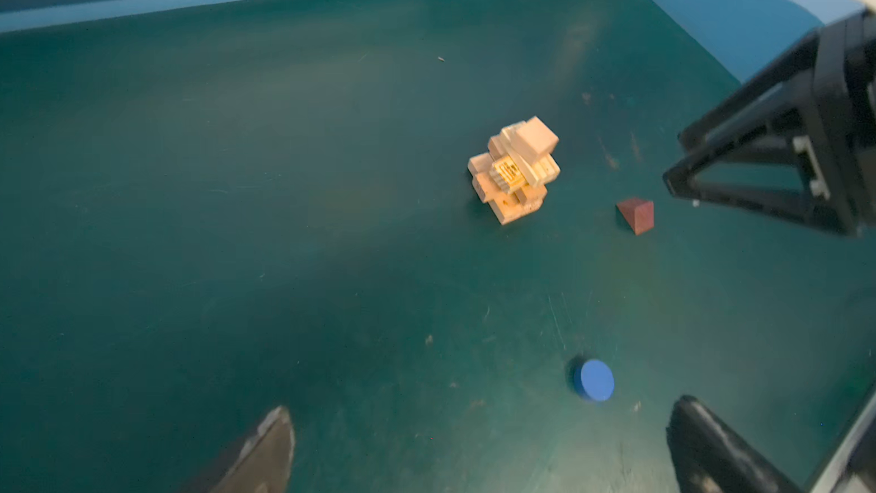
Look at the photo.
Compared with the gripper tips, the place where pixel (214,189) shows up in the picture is higher.
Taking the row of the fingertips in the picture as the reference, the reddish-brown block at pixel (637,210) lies above it.
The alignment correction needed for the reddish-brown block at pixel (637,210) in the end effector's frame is 180 mm to the right and 105 mm down.
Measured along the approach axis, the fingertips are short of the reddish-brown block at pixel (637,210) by 303 mm.
